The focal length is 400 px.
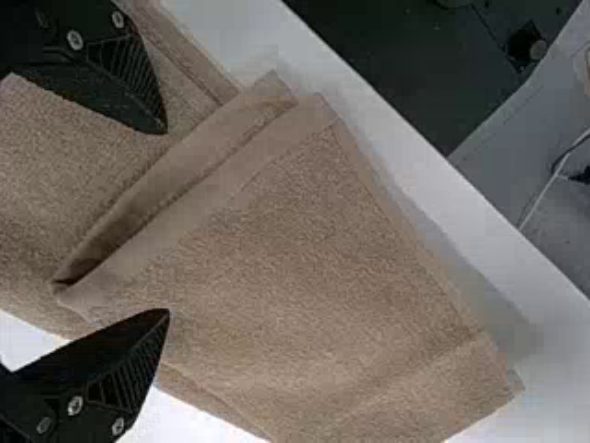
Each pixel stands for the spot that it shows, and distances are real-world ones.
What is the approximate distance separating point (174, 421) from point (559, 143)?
126.2cm

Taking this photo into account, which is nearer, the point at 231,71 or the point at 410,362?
the point at 231,71

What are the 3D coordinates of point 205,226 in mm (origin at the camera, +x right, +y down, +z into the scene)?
(-47, 2, 216)

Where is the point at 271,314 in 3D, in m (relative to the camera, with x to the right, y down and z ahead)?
(-0.014, 0.058, 0.250)

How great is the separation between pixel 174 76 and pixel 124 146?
0.042m

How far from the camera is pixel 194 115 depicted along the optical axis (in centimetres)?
19.6

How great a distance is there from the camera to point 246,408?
286mm

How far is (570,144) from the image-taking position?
1.137m

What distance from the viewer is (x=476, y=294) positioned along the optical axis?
0.925 feet

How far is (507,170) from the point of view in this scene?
45.68 inches

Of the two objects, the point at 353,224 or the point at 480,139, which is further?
the point at 480,139

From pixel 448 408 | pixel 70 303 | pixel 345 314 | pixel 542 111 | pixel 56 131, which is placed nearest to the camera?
pixel 56 131

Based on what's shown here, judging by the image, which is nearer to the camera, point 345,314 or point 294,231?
point 294,231

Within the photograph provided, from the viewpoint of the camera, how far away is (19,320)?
0.248m

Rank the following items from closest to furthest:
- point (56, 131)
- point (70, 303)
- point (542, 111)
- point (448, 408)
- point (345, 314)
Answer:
point (56, 131) → point (70, 303) → point (345, 314) → point (448, 408) → point (542, 111)

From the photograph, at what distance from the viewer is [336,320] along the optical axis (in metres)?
0.259

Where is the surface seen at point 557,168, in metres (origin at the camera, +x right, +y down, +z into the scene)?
(0.803, -0.161, 1.164)

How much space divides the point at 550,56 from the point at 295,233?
44.56 inches

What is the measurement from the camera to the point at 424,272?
0.247 m

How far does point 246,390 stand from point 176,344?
6.3cm

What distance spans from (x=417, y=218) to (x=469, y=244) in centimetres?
4.6

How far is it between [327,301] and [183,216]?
0.335ft

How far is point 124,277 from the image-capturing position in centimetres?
22.1
